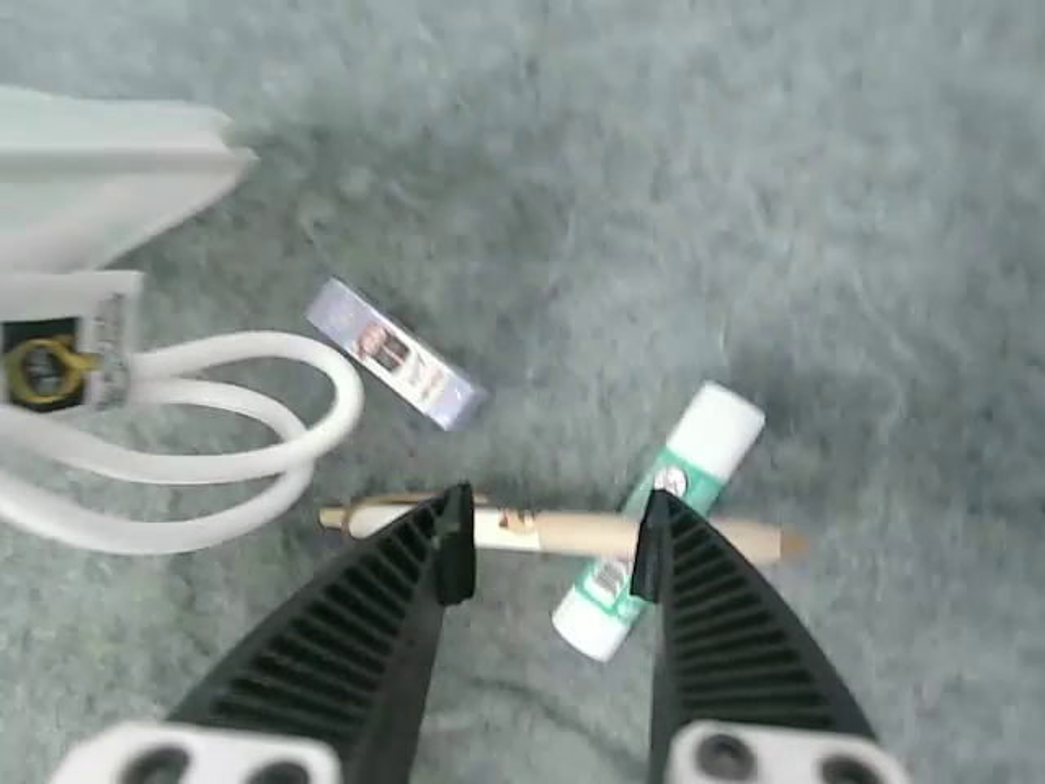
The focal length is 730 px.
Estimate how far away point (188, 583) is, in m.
0.248
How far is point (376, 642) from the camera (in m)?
0.096
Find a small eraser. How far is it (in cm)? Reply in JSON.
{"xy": [364, 334], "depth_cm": 22.8}
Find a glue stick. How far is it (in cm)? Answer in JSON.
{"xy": [715, 432], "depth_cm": 19.9}
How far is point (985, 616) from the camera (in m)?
0.193
